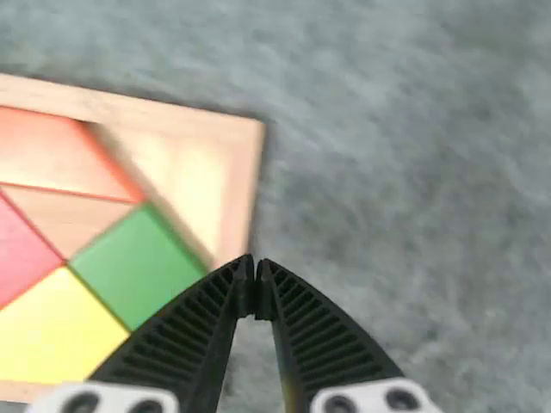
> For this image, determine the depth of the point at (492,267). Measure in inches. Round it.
7 in
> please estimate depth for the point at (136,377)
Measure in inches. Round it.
3 in
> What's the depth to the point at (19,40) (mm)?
142 mm
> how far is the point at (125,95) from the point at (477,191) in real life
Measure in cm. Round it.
15 cm
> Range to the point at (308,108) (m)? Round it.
0.15 m
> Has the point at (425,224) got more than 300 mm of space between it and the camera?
no
